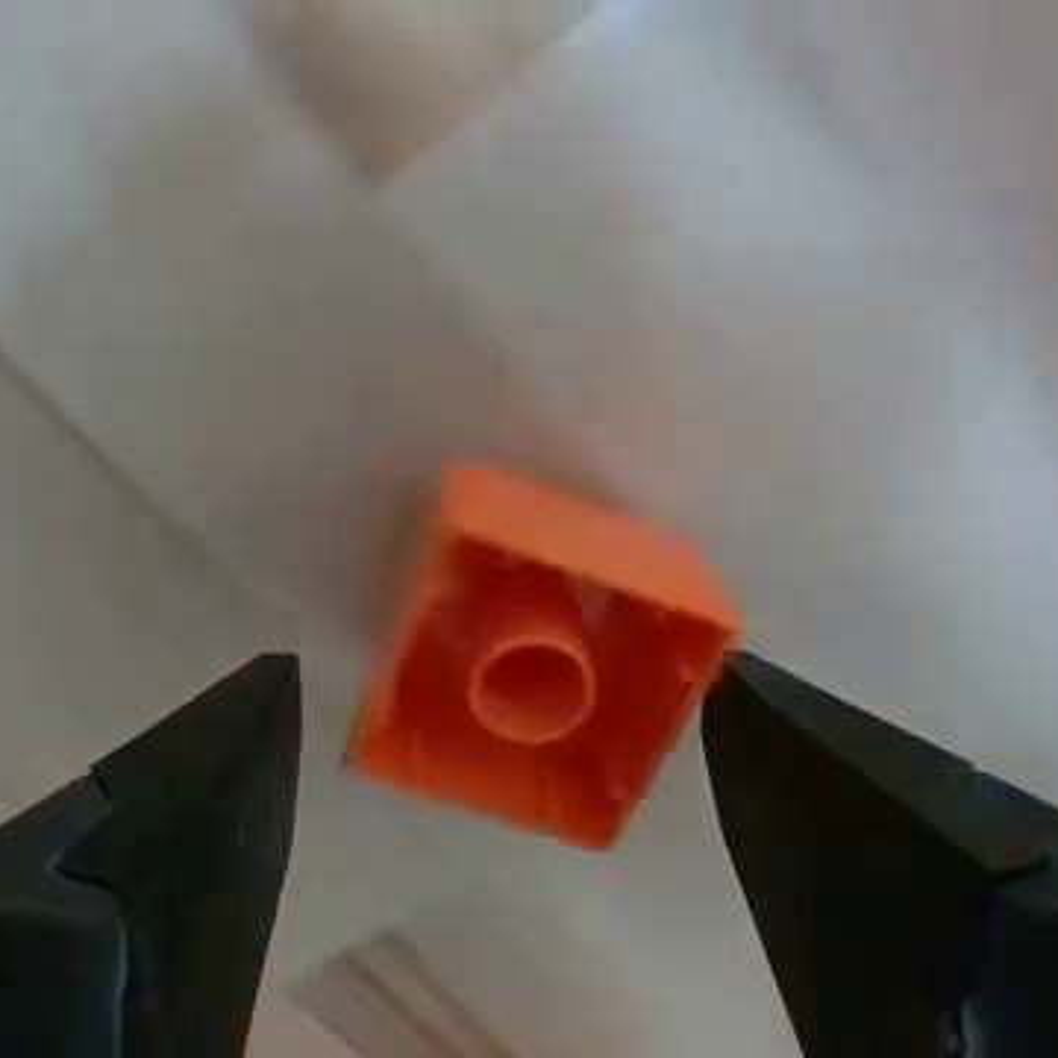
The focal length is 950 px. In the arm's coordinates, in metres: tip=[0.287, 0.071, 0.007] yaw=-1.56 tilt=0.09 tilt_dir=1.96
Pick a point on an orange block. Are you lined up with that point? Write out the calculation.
Orange block: at (565, 630)
Going straight down, the gripper lands at: (495, 698)
Offset right in the picture: about 0.006 m
Offset up in the picture: about 0.014 m
Picture right, in the arm's axes = (cos(yaw), sin(yaw)) = (cos(-1.56), sin(-1.56)) = (0.011, -1.000)
Picture up, in the arm's axes = (-sin(yaw), cos(yaw)) = (1.000, 0.011)
Move = offset right * picture right + offset up * picture up = 0.006 * (0.011, -1.000) + 0.014 * (1.000, 0.011) = (0.014, -0.006) m
Target = tip + move = (0.287, 0.071) + (0.014, -0.006) = (0.301, 0.065) m
Distance to move = sqrt(0.014^2 + (-0.006)^2) = 0.015 m
Lined up (within 0.02 m)? 0.015 < 0.02, so yes
